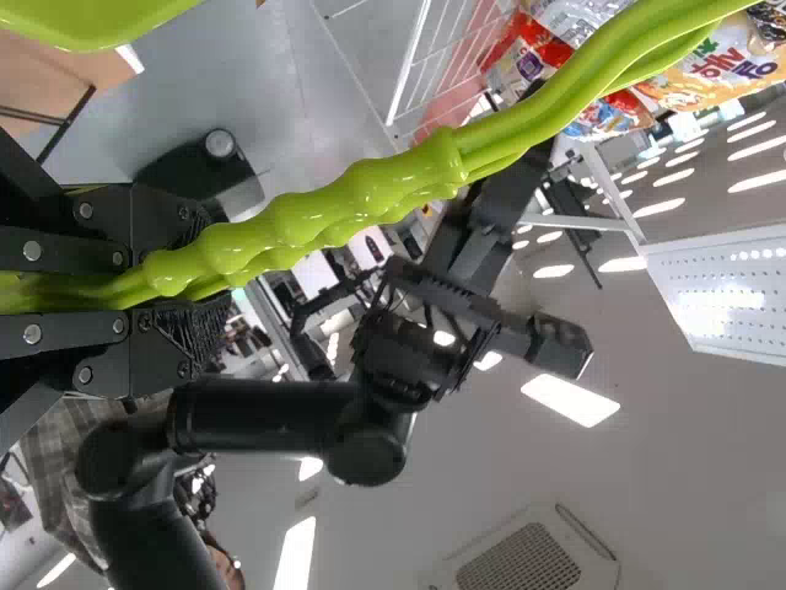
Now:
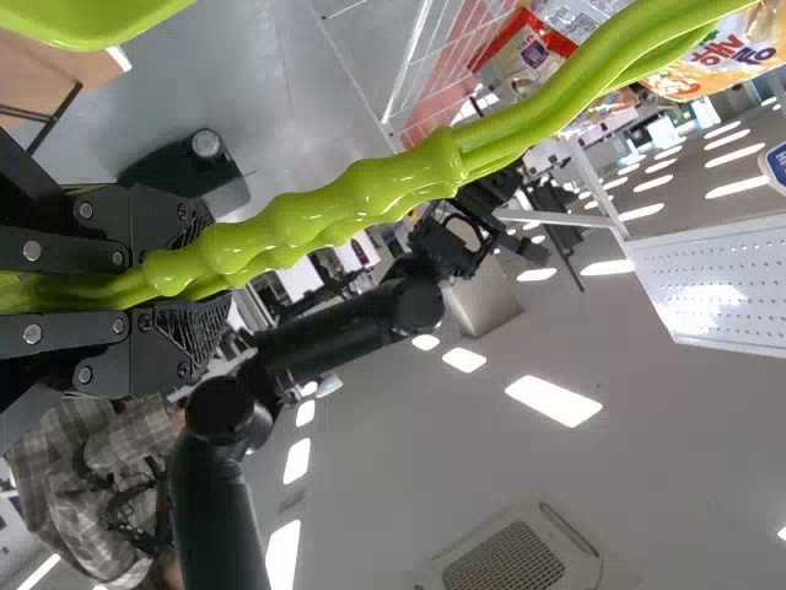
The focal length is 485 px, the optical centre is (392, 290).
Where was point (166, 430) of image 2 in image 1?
hidden
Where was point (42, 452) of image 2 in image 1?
[57, 453]
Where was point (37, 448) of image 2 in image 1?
[52, 448]
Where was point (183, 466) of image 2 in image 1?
moved
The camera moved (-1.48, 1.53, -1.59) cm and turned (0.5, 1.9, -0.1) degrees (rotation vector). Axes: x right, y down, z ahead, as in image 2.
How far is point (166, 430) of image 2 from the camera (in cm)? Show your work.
Same point in image 1: hidden, so can't triangulate
Depth by eye ~ 136.2 cm
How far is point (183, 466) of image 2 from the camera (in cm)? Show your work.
Same point in image 1: it moved, so can't triangulate
Depth by eye ~ 52.9 cm
